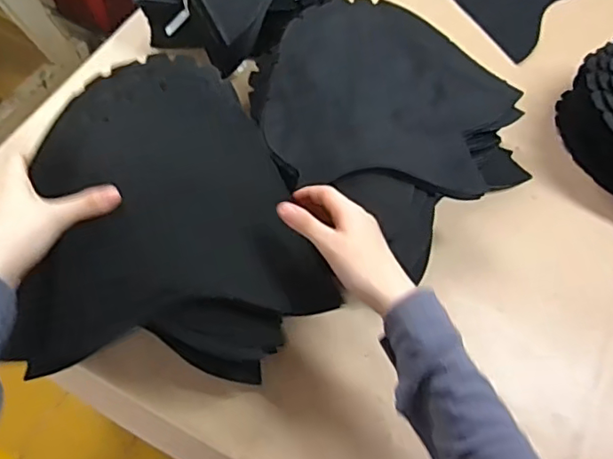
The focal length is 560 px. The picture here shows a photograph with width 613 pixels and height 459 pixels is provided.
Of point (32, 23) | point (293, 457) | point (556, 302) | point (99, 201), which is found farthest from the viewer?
point (32, 23)

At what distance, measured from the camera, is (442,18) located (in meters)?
0.827

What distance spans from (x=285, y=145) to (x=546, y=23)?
1.694 ft

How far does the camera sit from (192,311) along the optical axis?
51.1 centimetres

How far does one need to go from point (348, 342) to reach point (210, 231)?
201 mm

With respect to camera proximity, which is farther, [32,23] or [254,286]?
[32,23]

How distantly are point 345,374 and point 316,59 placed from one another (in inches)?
12.83

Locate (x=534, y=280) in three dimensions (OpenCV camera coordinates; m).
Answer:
(0.258, 0.058, 0.635)

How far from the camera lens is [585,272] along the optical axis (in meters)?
0.643

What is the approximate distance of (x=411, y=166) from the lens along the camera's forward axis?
0.571 m

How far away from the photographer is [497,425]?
1.363ft

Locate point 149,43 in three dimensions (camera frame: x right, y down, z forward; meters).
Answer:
(-0.214, -0.253, 0.759)

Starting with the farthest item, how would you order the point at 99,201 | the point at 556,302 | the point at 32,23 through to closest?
the point at 32,23
the point at 556,302
the point at 99,201

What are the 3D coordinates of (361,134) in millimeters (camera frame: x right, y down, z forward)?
(54, -95, 561)

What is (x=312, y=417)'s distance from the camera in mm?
554

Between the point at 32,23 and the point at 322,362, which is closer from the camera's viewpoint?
the point at 322,362

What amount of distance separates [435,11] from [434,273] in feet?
1.400

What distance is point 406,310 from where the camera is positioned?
1.431 feet

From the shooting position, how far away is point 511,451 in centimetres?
40.8

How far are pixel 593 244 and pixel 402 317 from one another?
0.355 metres

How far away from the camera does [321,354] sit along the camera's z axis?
23.10 inches

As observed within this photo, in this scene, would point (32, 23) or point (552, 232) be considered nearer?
point (552, 232)

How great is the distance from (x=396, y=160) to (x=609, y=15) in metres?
0.519
